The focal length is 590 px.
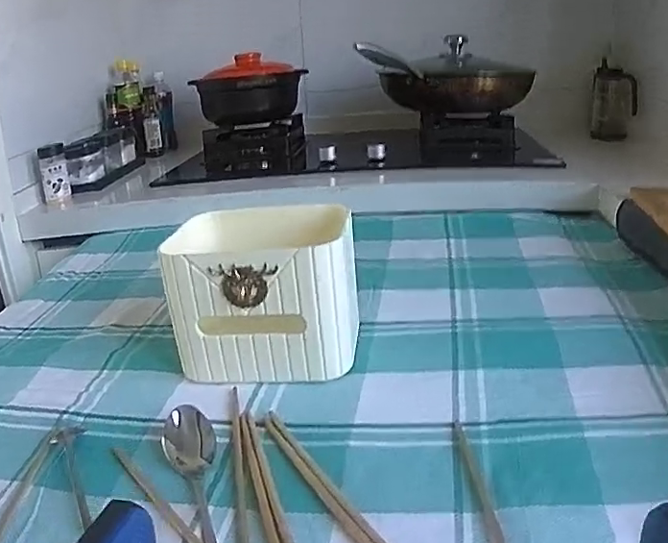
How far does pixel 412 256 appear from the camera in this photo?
2.529ft

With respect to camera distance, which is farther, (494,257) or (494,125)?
(494,125)

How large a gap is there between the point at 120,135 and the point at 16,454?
36.46 inches

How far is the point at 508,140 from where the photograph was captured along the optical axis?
3.596ft

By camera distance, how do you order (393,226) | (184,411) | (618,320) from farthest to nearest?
(393,226) > (618,320) > (184,411)

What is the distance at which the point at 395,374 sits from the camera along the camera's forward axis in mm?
512

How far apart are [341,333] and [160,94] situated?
1119 millimetres

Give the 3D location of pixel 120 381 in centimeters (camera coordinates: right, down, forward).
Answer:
(-21.0, 10.2, 54.2)

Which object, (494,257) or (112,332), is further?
(494,257)

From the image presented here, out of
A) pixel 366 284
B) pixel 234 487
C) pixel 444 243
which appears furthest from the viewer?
pixel 444 243

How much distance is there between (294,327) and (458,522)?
0.219 m

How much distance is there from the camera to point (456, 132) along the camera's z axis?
43.18 inches

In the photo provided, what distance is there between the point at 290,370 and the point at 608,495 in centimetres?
28.4

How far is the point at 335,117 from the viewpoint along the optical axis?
1.465 metres

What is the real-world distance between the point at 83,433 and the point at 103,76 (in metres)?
1.126

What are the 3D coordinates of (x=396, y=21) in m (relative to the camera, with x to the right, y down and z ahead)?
(0.142, -0.617, 1.357)

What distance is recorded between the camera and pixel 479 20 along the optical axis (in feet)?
4.361

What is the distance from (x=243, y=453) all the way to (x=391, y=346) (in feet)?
0.628

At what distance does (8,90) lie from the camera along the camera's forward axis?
3.145ft

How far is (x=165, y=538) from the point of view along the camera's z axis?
0.347 meters

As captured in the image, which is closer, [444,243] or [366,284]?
[366,284]

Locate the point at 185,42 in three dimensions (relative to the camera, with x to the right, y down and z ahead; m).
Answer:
(-0.391, -0.594, 1.420)

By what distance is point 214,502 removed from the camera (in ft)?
1.245
